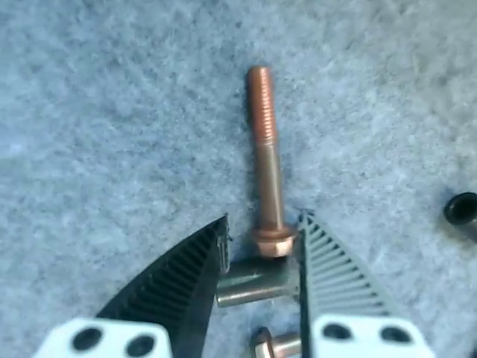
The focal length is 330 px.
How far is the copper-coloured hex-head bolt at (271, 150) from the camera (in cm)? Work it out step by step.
True size ≈ 7.4 cm
Endpoints: (268, 69), (276, 256)
Size in pixels = sqrt((276 - 268)^2 + (256 - 69)^2) = 187 px
Depth = focal length * true size / size in pixels = 330 * 7.4 / 187 = 13.1 cm
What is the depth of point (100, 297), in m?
0.139
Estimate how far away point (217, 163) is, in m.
0.137
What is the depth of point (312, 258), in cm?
10.4
